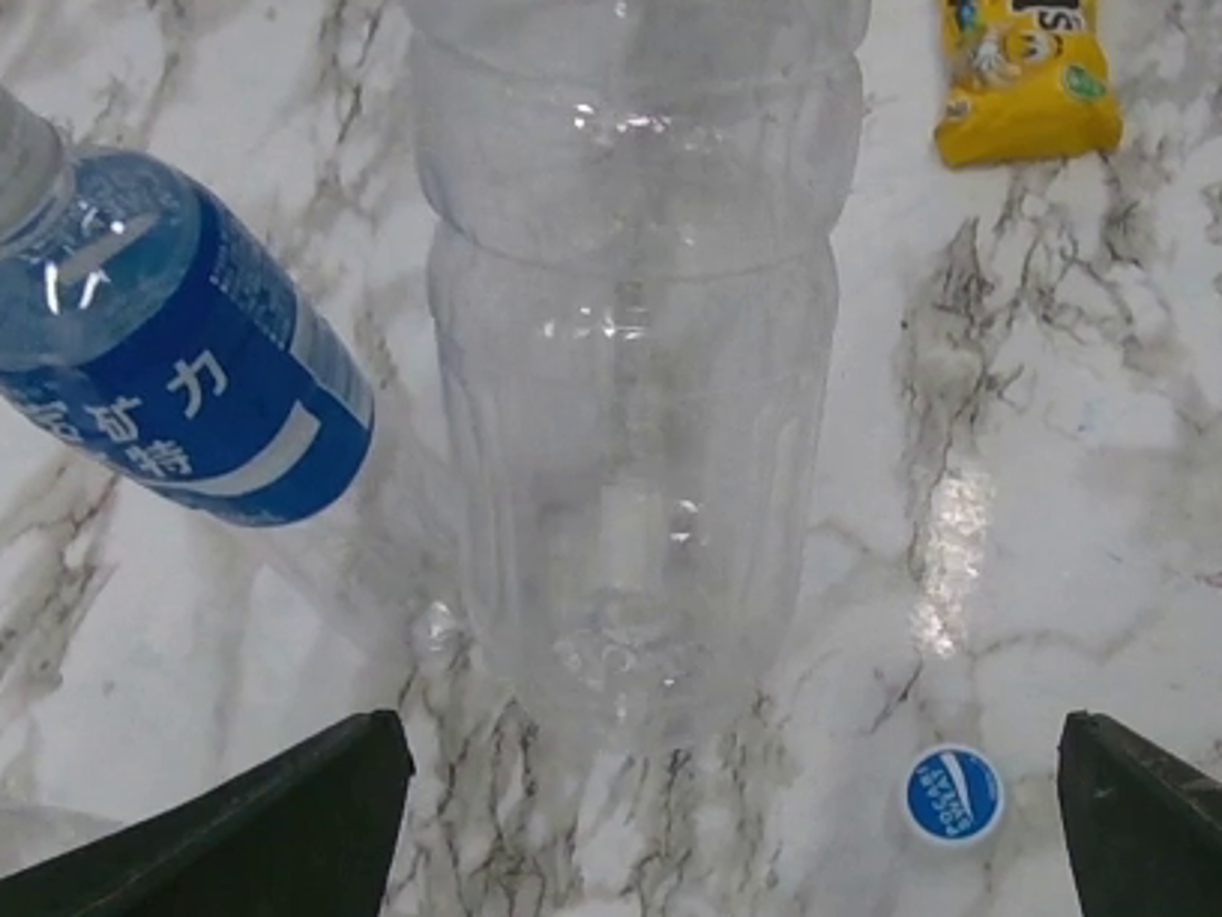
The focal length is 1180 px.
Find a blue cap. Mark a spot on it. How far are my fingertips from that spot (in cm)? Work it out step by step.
Where the fingertips would meet: pixel (727, 743), depth ≈ 14.9 cm
Blue cap: pixel (953, 789), depth ≈ 31.5 cm
Ahead = object depth - fingertip depth = 31.5 - 14.9 = 16.6 cm
Right of the fingertips ≈ 5.3 cm
Down from the fingertips ≈ 3.3 cm
Distance = √(ahead² + right² + down²) = √(16.6² + 5.3² + 3.3²) = 17.7 cm
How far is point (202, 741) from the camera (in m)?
0.38
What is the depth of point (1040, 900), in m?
0.32
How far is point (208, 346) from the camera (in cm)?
24.0
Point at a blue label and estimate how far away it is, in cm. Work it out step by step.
Pixel: (226, 403)
Edges: (123, 470), (309, 305)
Apparent size = √((309 - 123)² + (470 - 305)²) = 249 px
Actual size ≈ 5.4 cm
Distance from the camera = focal length · actual size / apparent size = 1180 · 5.4 / 249 = 25.6 cm
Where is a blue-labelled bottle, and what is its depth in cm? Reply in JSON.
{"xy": [106, 289], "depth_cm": 22.5}
